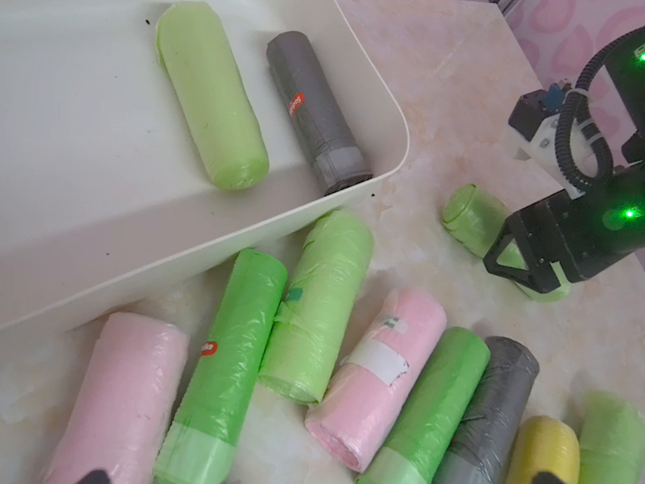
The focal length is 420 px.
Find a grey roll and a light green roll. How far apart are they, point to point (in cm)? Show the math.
Grey roll: at (334, 156), depth ≈ 35.4 cm
Light green roll: at (192, 41), depth ≈ 33.2 cm
Offset in the image plane ≈ 13.8 cm
Depth offset = 35.4 − 33.2 = 2.2 cm
Distance = √(offset in the image plane² + depth offset²) = √(13.8² + 2.2²) = 14.0 cm
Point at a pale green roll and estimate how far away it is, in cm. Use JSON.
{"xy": [614, 442], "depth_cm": 36.4}
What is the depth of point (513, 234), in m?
0.343
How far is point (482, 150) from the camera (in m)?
0.511
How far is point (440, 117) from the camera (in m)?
0.503
